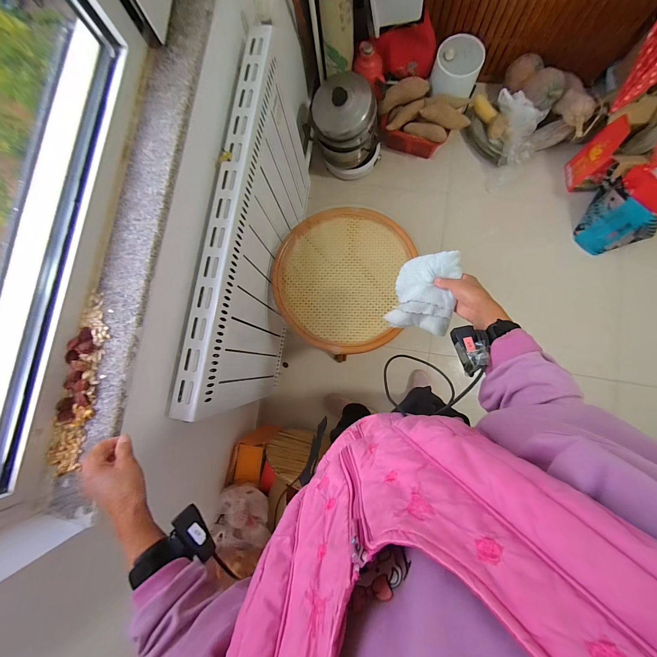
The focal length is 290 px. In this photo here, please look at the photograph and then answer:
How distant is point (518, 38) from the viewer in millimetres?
1274

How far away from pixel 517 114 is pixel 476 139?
0.169 meters

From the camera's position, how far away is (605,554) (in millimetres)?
125

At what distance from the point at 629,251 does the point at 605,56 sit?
92.5 centimetres

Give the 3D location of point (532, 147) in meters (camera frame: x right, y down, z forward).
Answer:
(0.929, -0.825, 1.334)

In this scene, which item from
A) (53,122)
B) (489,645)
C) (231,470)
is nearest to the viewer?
(489,645)

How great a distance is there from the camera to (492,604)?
0.421 ft

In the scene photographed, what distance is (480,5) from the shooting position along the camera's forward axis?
1.188 m

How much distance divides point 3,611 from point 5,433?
0.241m

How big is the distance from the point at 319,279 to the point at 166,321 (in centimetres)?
46.0

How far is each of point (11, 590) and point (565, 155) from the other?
86.03 inches

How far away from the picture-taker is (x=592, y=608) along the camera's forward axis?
0.390ft

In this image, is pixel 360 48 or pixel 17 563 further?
pixel 360 48

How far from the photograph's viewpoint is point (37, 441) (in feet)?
1.597

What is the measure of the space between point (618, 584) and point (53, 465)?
2.315 ft

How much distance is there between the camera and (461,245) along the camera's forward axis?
1.613 m

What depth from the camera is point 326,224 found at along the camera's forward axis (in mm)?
942

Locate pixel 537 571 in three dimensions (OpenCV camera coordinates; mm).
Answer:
(95, 110, 133)

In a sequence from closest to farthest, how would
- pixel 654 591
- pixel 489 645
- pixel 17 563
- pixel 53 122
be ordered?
pixel 654 591, pixel 489 645, pixel 17 563, pixel 53 122

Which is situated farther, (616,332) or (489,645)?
(616,332)

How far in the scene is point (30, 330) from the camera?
493mm

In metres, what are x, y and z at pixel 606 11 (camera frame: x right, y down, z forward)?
(1.100, -1.254, 1.161)

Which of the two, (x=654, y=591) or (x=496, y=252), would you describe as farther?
(x=496, y=252)
